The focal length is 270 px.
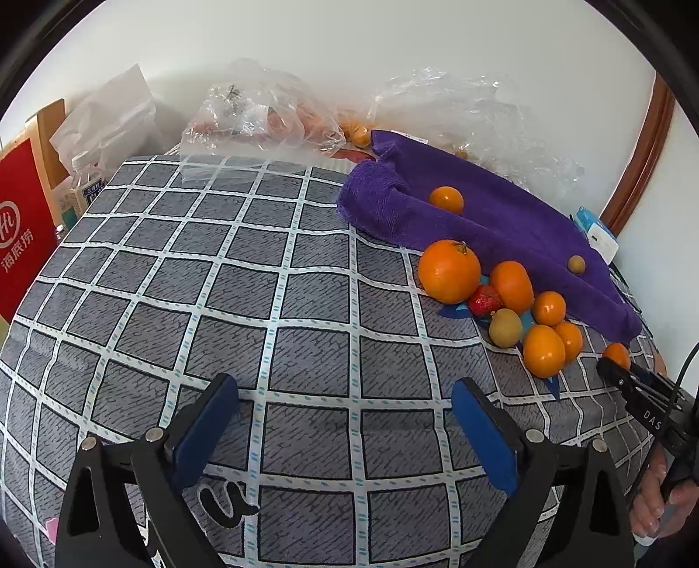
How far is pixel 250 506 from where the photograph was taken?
75mm

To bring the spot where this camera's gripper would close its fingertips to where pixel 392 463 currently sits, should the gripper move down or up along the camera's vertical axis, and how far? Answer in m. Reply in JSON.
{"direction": "down", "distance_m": 0.034}

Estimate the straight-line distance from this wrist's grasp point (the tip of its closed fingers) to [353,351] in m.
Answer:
0.012

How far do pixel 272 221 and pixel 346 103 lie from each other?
306 mm

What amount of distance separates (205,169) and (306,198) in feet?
0.348

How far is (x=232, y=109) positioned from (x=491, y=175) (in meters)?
0.351

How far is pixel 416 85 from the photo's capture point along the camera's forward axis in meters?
0.304

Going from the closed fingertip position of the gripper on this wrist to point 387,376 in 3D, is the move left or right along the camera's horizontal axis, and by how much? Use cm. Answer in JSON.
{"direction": "right", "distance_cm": 2.1}

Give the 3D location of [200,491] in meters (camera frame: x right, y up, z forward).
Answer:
(-0.056, -0.072, 0.073)

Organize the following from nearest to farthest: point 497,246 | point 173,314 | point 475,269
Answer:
point 173,314 < point 475,269 < point 497,246

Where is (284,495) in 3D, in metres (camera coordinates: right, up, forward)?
(-0.023, -0.073, 0.082)

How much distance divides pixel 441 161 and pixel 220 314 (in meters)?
0.328

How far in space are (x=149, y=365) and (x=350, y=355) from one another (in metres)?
0.100

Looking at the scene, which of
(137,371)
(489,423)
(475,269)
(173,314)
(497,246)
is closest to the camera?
(489,423)

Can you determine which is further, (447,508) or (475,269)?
(475,269)

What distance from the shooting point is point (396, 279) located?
0.174m

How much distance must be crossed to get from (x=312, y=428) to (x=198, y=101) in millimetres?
560

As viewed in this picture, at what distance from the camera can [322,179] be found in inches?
9.16

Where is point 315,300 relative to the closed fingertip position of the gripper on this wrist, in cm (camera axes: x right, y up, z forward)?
(-1.6, 3.6, 1.6)

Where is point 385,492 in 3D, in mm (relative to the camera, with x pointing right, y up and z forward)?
(17, -77, 89)

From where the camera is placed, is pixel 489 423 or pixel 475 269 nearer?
pixel 489 423

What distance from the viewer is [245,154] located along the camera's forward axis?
227 mm

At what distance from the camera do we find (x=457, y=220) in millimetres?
177

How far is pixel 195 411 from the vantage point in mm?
73

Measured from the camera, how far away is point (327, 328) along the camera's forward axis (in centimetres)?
13.6

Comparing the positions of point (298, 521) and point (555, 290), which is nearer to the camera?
point (298, 521)

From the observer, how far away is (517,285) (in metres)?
0.160
